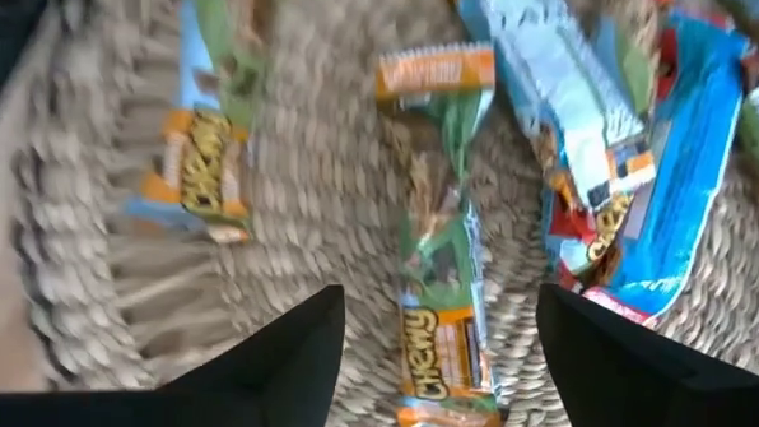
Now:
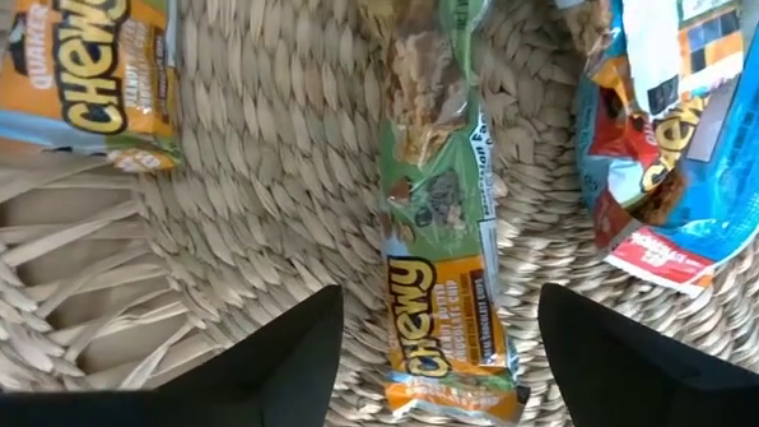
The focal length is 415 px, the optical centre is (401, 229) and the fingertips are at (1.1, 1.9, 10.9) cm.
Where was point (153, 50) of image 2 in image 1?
[240, 157]
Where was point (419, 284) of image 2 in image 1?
[426, 328]
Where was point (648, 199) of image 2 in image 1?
[597, 266]
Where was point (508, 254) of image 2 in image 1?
[494, 306]
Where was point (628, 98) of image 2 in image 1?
[573, 197]
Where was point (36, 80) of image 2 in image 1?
[167, 180]
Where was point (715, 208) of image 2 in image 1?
[646, 272]
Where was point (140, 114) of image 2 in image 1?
[230, 201]
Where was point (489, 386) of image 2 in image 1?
[479, 408]
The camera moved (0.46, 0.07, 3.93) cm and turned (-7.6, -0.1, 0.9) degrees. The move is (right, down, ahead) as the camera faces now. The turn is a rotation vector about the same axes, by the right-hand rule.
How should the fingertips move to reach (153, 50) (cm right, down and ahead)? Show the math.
Match in image 1: (240, 157)
Lens distortion: small
Without the rotation = (240, 157) rotated by (7.6, 0.1, -0.9) degrees = (234, 101)
Parallax in x = 234 − 153 = 81 px
Pixels from centre = 234 − 401 = -167 px
Depth = (focal length × move right − pixels from centre × move ahead) / parallax = (415 × 0.46 − (-167) × 3.93) / 81 = (190.9 − (-656.31)) / 81 = 847.21 / 81 = 10.5 cm
Right of the camera = (x − centre x) × depth / focal length = (153 − 401) × 10.5 / 415 = -6.3 cm
Down from the camera = (y − centre y) × depth / focal length = (50 − 229) × 10.5 / 415 = -4.5 cm
Offset = (right, down, depth) − fingertips = (-6.3, -4.5, 10.5) − (1.1, 1.9, 10.9) = (-7.4, -6.4, -0.4) cm
Would closing now pinch that exact spot? no
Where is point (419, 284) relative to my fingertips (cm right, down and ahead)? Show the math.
Match in image 1: (426, 328)
Lens distortion: small
Without the rotation = (426, 328) rotated by (7.6, 0.1, -0.9) degrees = (427, 271)
Parallax in y = 271 − 284 = -13 px
Pixels from centre = 271 − 229 = 42 px
Depth = (focal length × move down − pixels from centre × move ahead) / parallax = (415 × 0.07 − 42 × 3.93) / (-13) = (29.05 − 165.06) / (-13) = -136.01 / (-13) = 10.5 cm
Right of the camera = (x − centre x) × depth / focal length = (419 − 401) × 10.5 / 415 = 0.5 cm
Down from the camera = (y − centre y) × depth / focal length = (284 − 229) × 10.5 / 415 = 1.4 cm
Offset = (right, down, depth) − fingertips = (0.5, 1.4, 10.5) − (1.1, 1.9, 10.9) = (-0.6, -0.5, -0.4) cm
Would closing now pinch that exact spot? yes
